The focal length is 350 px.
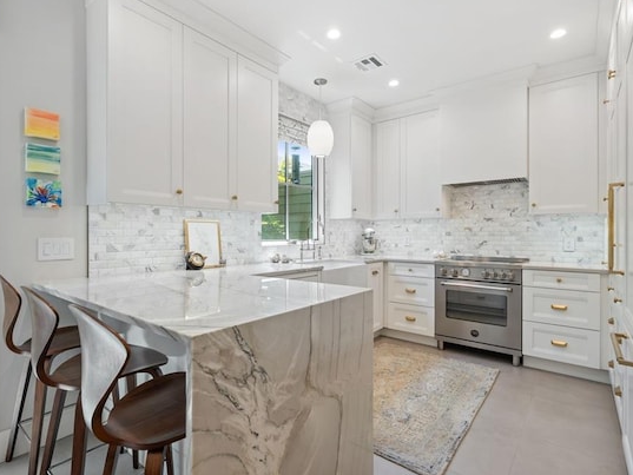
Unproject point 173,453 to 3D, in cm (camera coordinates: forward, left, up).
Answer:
(147, 61, -91)

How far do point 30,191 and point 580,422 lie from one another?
12.0 ft

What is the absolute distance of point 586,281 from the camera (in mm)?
3042

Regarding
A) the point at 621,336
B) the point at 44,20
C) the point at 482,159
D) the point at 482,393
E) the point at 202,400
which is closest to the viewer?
the point at 202,400

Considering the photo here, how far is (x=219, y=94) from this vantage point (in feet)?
8.72

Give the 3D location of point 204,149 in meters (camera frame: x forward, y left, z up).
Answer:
(2.57, 0.83, 0.65)

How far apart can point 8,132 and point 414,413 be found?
9.84 feet

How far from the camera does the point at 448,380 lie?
2.98 meters

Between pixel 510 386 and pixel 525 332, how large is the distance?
2.04 feet

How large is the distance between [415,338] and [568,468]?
2165 millimetres

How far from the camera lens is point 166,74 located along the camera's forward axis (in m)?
2.31

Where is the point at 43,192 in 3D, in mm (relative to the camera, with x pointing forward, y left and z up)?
(1985, 1584, 259)

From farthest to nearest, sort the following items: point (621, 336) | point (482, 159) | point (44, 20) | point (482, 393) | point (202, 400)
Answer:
point (482, 159) → point (482, 393) → point (44, 20) → point (621, 336) → point (202, 400)

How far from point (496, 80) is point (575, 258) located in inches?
76.6

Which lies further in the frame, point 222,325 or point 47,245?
point 47,245

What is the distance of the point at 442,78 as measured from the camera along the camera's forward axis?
3.73 m

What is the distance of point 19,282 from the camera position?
1914mm

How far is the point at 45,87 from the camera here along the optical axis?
201cm

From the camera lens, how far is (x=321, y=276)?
318cm

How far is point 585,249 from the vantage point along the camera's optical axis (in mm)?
3509

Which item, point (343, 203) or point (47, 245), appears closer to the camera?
point (47, 245)

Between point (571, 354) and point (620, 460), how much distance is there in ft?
4.20

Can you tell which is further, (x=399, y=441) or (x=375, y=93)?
(x=375, y=93)
